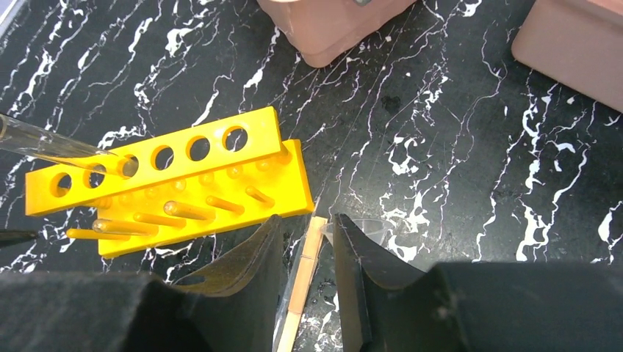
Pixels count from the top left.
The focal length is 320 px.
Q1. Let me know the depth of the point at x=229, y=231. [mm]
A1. About 330 millimeters.

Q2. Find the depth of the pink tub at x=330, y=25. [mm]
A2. About 282 millimeters.

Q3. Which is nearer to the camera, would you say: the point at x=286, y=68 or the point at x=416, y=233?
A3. The point at x=416, y=233.

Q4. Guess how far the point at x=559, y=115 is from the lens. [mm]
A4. About 303 millimeters.

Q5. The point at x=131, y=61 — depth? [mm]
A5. About 399 millimeters.

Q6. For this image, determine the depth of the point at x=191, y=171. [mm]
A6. About 251 millimeters.

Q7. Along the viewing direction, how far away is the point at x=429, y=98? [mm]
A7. About 328 millimeters.

